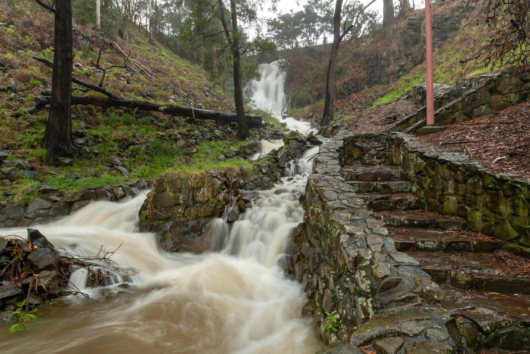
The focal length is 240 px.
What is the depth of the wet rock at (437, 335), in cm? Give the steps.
Opposite edges: (425, 331), (448, 337)
True size ~ 15.9 cm
Size in pixels = sqrt((448 - 425)**2 + (337 - 331)**2) = 24 px
Depth = focal length * true size / size in pixels = 240 * 15.9 / 24 = 159.0 cm
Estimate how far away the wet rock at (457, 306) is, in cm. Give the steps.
Opposite edges: (443, 306), (473, 305)
True size ~ 28.1 cm
Size in pixels = sqrt((473 - 443)**2 + (306 - 305)**2) = 30 px
Depth = focal length * true size / size in pixels = 240 * 28.1 / 30 = 224.8 cm
